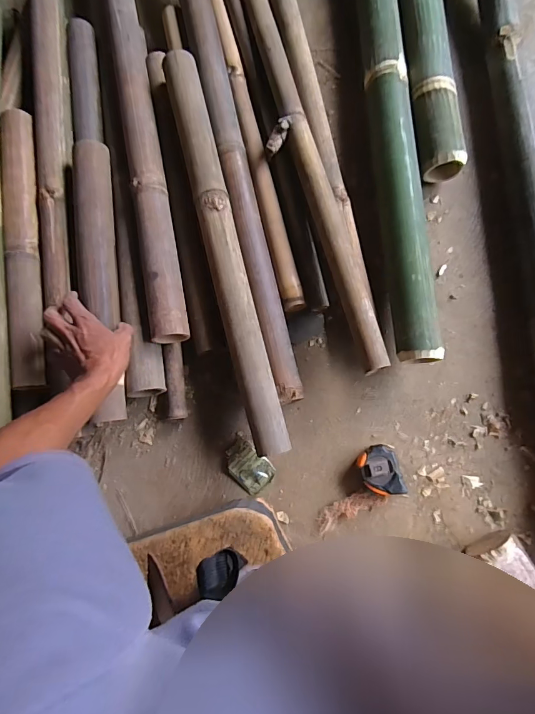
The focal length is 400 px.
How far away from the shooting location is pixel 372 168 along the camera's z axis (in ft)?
1.986

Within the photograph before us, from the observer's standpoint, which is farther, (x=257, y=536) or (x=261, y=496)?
(x=261, y=496)

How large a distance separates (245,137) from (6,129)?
33.9 centimetres

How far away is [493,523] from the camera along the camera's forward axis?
1.836 feet

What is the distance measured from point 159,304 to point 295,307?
0.196 metres

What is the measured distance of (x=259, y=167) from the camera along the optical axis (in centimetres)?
61.2

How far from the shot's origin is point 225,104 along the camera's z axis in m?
0.606

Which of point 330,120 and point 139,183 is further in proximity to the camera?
point 330,120

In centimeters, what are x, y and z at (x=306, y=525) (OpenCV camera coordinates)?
(5.6, 24.3, 57.7)

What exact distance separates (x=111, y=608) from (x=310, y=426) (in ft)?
1.466

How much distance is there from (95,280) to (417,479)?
53.0 cm

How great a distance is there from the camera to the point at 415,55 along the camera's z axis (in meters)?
0.598

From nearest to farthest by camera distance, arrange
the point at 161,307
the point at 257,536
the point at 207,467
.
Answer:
the point at 257,536, the point at 161,307, the point at 207,467

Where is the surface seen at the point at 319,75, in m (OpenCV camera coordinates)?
(0.085, -0.461, 0.655)

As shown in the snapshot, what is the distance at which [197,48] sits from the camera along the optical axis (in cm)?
60.4

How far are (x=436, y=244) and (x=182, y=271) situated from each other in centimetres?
38.7

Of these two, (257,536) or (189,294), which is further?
(189,294)

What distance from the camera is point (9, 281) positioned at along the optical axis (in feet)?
1.776

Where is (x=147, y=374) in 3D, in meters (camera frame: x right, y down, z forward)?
(-0.165, 0.024, 0.552)

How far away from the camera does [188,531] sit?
489 millimetres

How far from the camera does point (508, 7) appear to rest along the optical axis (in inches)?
23.45

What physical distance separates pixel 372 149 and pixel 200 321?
36.6 centimetres

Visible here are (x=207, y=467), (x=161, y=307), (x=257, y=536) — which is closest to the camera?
(x=257, y=536)
